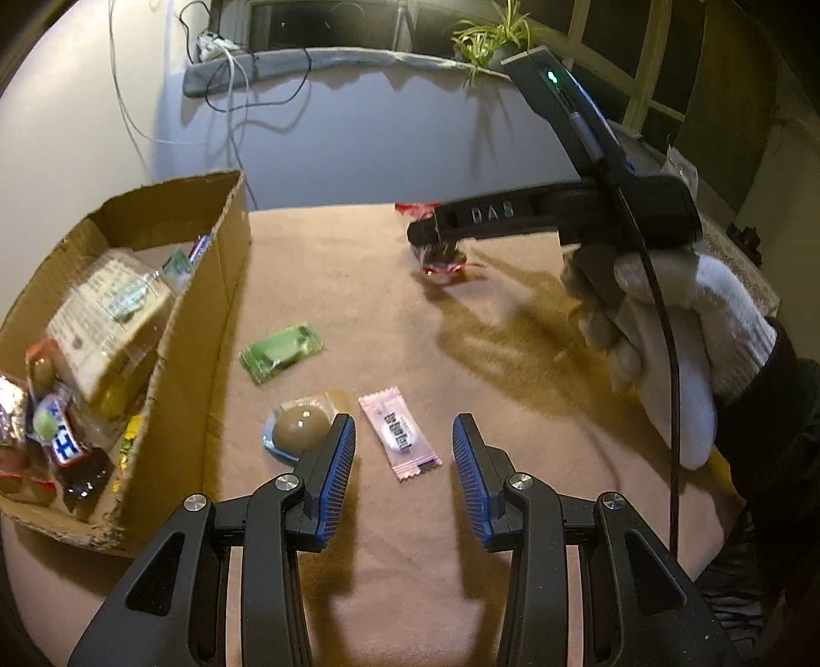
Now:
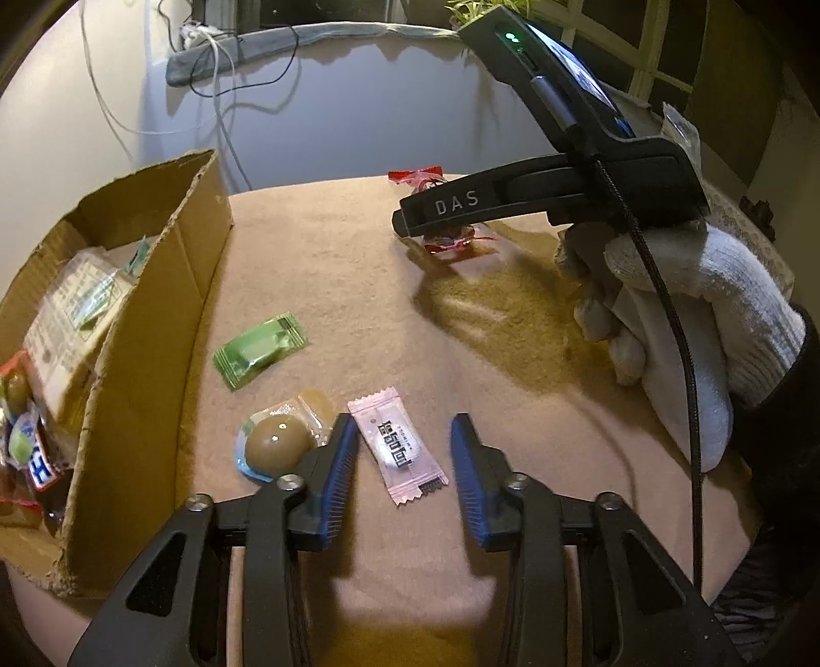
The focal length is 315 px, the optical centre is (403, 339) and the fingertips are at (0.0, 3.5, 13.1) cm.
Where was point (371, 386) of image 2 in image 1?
[378, 385]
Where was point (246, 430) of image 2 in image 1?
[276, 414]
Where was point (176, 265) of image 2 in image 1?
[213, 273]
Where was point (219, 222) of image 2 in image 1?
[242, 238]
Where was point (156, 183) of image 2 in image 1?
[182, 195]
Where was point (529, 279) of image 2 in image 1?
[512, 303]
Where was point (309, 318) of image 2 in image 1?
[324, 328]
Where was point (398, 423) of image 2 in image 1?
[401, 415]
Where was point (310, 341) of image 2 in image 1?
[326, 347]
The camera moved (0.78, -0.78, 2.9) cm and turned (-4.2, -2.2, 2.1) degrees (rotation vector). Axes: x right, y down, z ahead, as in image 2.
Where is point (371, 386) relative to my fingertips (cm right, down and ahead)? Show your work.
Same point in image 1: (378, 385)
Lens distortion: small
With the camera's turn undone = (378, 385) rotated by (4.2, 2.2, -2.1) degrees = (392, 362)
Disparity in y = 362 - 386 = -24 px
Pixels from centre = 362 - 339 = 23 px
Depth = (focal length × move down - pixels from centre × move ahead) / disparity = (315 × (-0.78) - 23 × 2.9) / (-24) = (-245.7 - 66.7) / (-24) = -312.4 / (-24) = 13.0 cm
Right of the camera = (x - centre x) × depth / focal length = (371 - 403) × 13.0 / 315 = -1.3 cm
Down from the camera = (y - centre y) × depth / focal length = (386 - 339) × 13.0 / 315 = 1.9 cm
Offset = (right, down, depth) - fingertips = (-1.3, 1.9, 13.0) - (0.0, 3.5, 13.1) = (-1.3, -1.6, -0.1) cm
If I closed now, would that point be between the fingertips? maybe
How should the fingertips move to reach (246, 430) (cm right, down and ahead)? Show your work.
Same point in image 1: (276, 414)
Lens distortion: too large to triangulate
Depth ≈ 11.6 cm
Right of the camera ≈ -6.6 cm
Down from the camera ≈ 3.8 cm
Offset = (right, down, depth) - fingertips = (-6.6, 3.8, 11.6) - (0.0, 3.5, 13.1) = (-6.6, 0.3, -1.5) cm
If I closed now, would that point be between the fingertips? no
